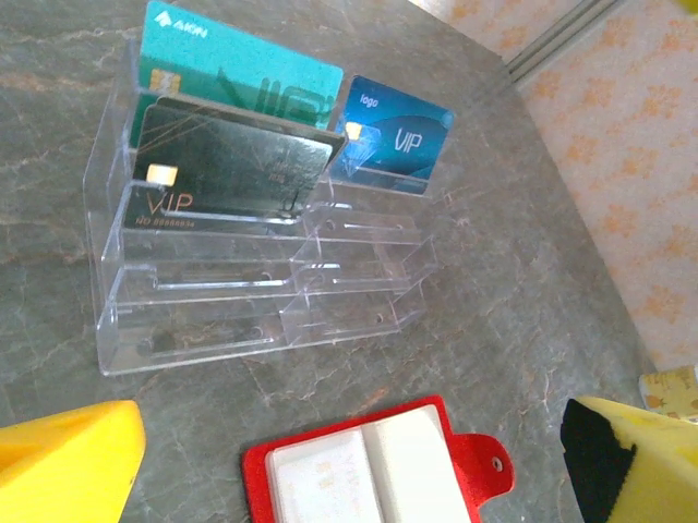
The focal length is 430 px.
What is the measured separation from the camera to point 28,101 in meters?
0.222

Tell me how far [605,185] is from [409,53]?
420mm

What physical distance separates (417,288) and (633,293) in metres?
0.519

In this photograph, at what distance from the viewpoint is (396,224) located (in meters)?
0.282

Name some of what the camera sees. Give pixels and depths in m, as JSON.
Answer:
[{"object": "teal-green card", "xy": [241, 76], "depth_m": 0.181}, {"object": "black card", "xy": [235, 163], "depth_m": 0.184}]

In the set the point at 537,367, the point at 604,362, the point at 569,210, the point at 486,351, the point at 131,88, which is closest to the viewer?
the point at 131,88

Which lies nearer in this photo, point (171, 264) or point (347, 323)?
point (171, 264)

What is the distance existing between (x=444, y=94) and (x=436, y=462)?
0.458 m

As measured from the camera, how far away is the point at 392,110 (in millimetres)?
237

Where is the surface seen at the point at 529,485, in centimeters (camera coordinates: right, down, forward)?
(14.7, 17.7, 33.7)

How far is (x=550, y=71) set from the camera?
79.6 cm

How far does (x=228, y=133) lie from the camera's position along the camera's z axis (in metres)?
0.173

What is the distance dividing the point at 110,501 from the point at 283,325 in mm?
176

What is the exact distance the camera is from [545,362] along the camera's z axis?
431mm

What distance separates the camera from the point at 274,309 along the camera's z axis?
26.0 cm

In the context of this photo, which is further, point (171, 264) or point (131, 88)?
point (171, 264)

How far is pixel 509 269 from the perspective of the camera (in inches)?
18.35

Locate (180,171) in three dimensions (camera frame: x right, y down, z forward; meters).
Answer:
(-0.066, -0.037, 0.173)
